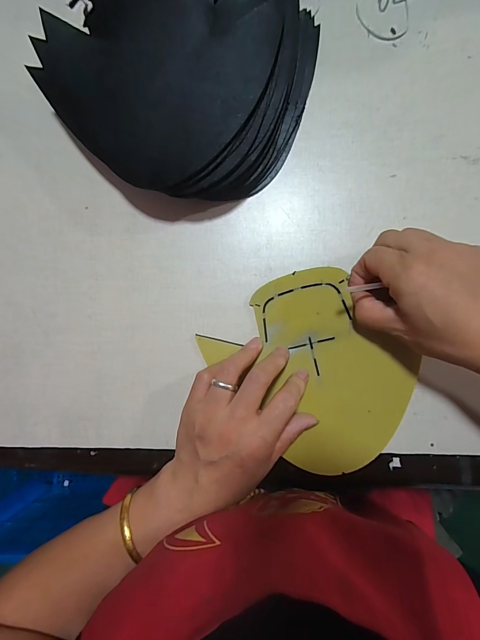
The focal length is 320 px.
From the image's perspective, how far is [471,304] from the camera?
0.666 ft

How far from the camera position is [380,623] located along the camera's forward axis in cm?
13.5

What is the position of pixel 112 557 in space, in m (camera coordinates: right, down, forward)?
(-0.102, 0.190, 0.255)

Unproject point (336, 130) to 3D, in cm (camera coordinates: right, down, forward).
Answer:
(8.9, -17.3, 29.2)

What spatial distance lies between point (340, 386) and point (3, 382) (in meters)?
0.334

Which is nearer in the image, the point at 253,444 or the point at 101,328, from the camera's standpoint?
the point at 253,444

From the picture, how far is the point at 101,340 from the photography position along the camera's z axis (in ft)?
1.039

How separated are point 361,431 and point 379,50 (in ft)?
1.127

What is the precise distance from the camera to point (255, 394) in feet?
0.819

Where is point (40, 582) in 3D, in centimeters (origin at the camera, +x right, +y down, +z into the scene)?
(-15.9, 21.0, 25.6)

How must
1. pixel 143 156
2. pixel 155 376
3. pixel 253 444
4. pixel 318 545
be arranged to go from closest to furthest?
pixel 318 545, pixel 253 444, pixel 143 156, pixel 155 376

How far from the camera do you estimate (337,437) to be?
284mm

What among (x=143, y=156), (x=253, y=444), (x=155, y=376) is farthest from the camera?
(x=155, y=376)

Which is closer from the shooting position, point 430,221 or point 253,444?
point 253,444

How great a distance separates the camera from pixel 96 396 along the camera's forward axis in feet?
1.037

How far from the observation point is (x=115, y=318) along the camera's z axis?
315 millimetres

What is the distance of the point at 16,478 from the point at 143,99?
1.116 metres

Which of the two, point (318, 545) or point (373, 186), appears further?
point (373, 186)

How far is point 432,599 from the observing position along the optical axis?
15.3cm

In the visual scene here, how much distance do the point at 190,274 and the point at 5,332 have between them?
198 millimetres

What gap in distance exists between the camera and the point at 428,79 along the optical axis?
0.281 meters

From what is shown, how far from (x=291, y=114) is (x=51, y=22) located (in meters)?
0.215

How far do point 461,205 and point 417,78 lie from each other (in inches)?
4.73
